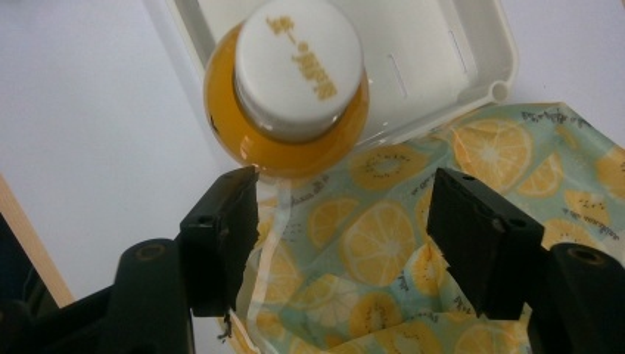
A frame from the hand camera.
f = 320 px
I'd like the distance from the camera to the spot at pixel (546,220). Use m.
0.21 m
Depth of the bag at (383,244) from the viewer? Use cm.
16 cm
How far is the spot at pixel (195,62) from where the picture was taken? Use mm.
210 mm
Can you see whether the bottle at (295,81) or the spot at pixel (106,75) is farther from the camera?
the spot at pixel (106,75)
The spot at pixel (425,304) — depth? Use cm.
25 cm
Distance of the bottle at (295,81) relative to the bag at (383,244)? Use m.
0.11 m
